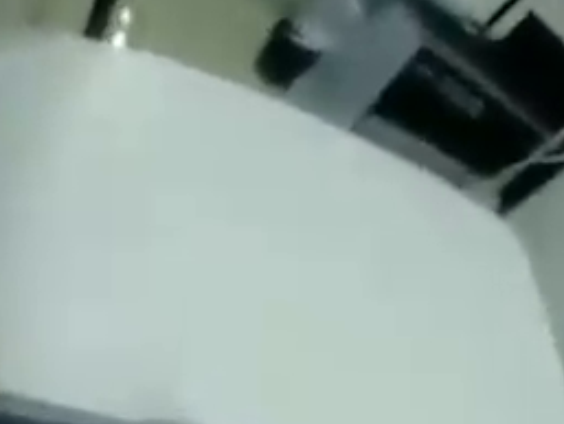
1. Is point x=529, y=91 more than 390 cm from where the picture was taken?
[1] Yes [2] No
2
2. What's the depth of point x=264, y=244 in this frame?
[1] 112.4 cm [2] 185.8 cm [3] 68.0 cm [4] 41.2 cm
4
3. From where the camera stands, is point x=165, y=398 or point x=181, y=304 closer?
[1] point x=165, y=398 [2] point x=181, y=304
1
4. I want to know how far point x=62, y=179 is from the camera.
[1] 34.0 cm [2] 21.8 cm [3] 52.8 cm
1
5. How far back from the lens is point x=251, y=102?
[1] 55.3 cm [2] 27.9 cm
1
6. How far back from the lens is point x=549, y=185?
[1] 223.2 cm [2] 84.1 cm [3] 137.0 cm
1
